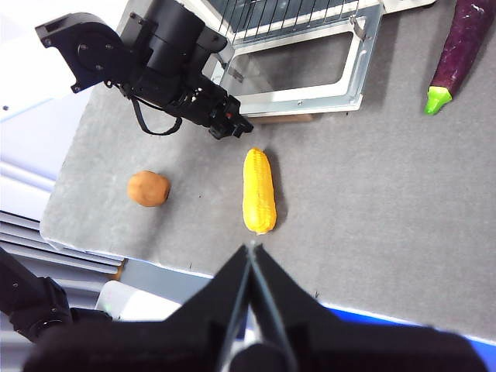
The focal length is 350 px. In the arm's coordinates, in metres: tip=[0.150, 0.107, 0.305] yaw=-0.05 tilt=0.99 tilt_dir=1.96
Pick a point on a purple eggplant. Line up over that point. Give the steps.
Purple eggplant: at (474, 15)
Spot straight below the gripper: (409, 328)
Offset right in the picture ≈ 0.141 m
Offset up in the picture ≈ 0.317 m
Picture right, in the arm's axes = (cos(yaw), sin(yaw)) = (cos(-0.05), sin(-0.05)) = (0.999, -0.050)
Picture up, in the arm's axes = (-sin(yaw), cos(yaw)) = (0.050, 0.999)
Move = offset right · picture right + offset up · picture up = 0.141 · (0.999, -0.050) + 0.317 · (0.050, 0.999) = (0.157, 0.310) m
Target = tip + move = (0.150, 0.107) + (0.157, 0.310) = (0.307, 0.417) m
Distance to move = √(0.157² + 0.310²) = 0.347 m
Lined up before the move (within 0.02 m)? 0.347 ≥ 0.02, so no
